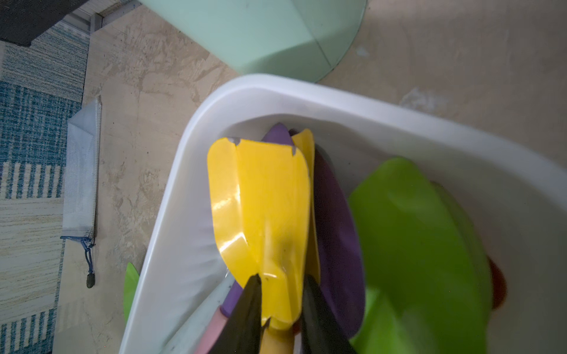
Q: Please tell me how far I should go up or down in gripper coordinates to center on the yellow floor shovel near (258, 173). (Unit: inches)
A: It's 2.0 inches up in the gripper's frame.
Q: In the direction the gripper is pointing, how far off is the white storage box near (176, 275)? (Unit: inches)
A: 1.4 inches from the fingertips.
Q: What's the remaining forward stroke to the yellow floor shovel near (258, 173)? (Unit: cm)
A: Approx. 1.4 centimeters.
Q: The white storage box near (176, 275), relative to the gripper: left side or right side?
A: That's left.
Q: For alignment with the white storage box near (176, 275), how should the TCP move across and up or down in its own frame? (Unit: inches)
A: Shift 3.0 inches left and 1.4 inches down.
